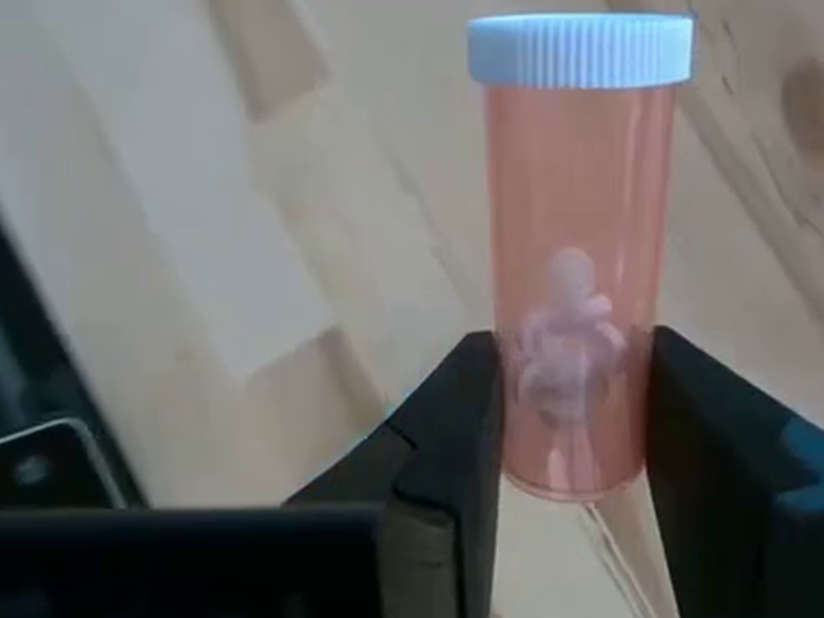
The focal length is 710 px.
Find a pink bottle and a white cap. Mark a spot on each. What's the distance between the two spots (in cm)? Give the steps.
Pink bottle: pixel (580, 73), depth ≈ 7.9 cm
White cap: pixel (536, 51), depth ≈ 8.0 cm
Offset across the image ≈ 0.6 cm
Depth offset = 8.0 − 7.9 = 0.1 cm
Straight-line distance = √(offset across the image² + depth offset²) = √(0.6² + 0.1²) = 0.6 cm
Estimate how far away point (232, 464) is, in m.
0.233
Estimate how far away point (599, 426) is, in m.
0.093
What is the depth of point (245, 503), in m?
0.240
